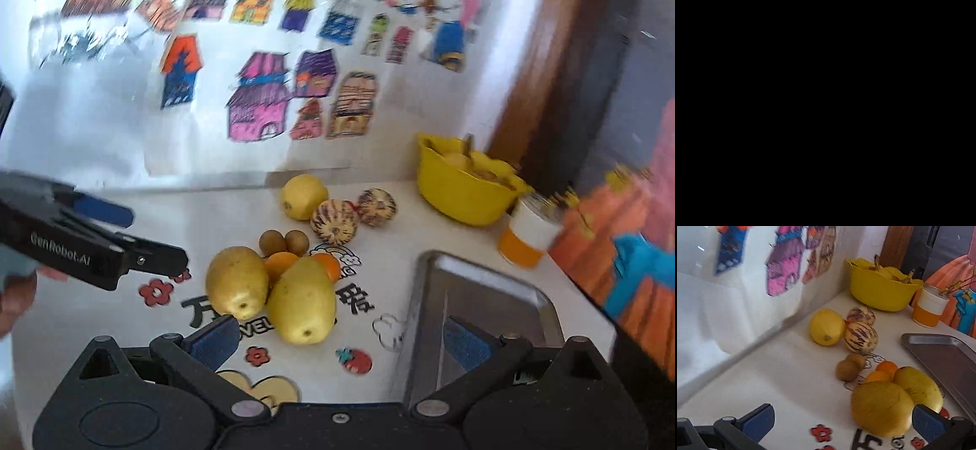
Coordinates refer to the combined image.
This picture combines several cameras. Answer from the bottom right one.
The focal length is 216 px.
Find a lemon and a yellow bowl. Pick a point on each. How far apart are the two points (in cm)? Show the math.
Lemon: pixel (827, 330), depth ~ 31.0 cm
Yellow bowl: pixel (879, 290), depth ~ 49.2 cm
Difference in the image plane ~ 15.9 cm
Depth difference = 49.2 - 31.0 = 18.2 cm
Straight-line distance = sqrt(difference in the image plane**2 + depth difference**2) = sqrt(15.9**2 + 18.2**2) = 24.2 cm
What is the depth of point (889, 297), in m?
0.503
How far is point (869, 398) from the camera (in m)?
0.200
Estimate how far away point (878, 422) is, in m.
0.192
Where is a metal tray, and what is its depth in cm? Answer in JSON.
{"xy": [964, 373], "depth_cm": 38.4}
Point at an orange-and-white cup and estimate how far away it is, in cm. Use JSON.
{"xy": [930, 308], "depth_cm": 52.2}
